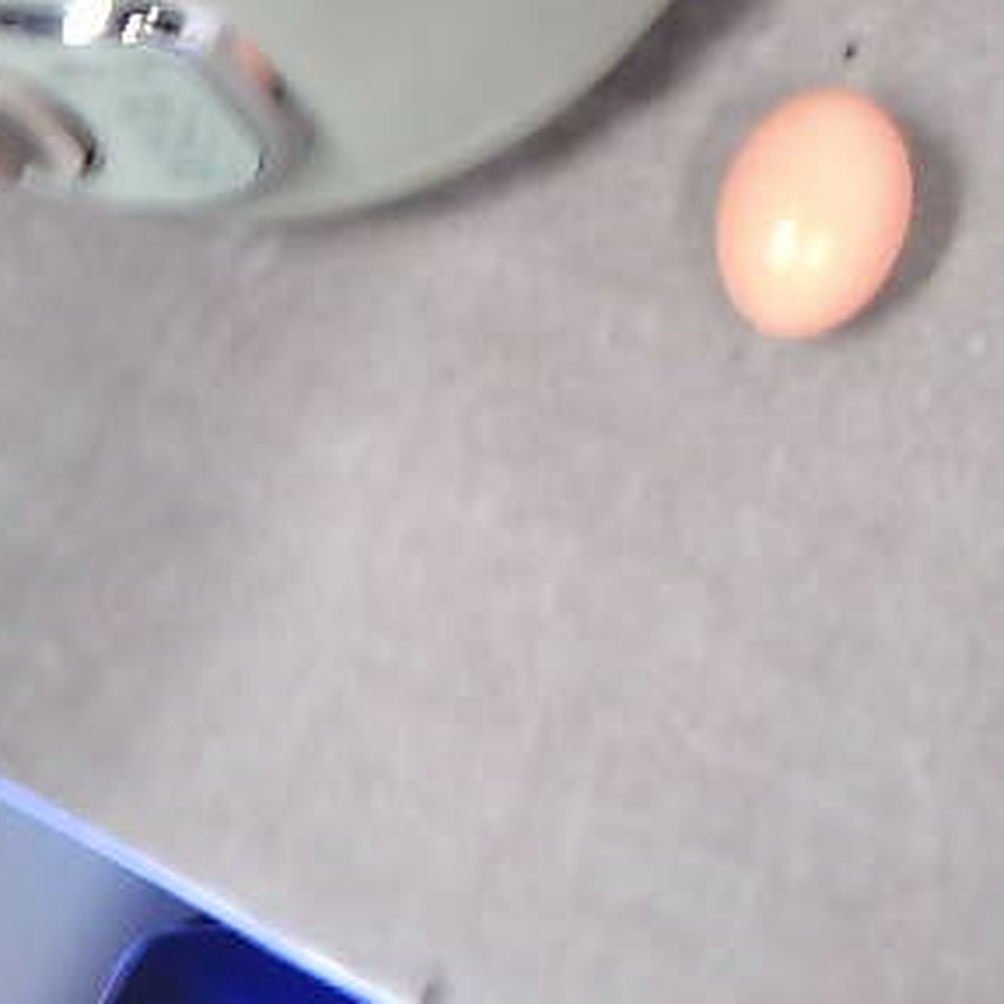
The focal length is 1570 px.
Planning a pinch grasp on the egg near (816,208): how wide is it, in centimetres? ~4.4 cm
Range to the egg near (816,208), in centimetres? ~34.6 cm
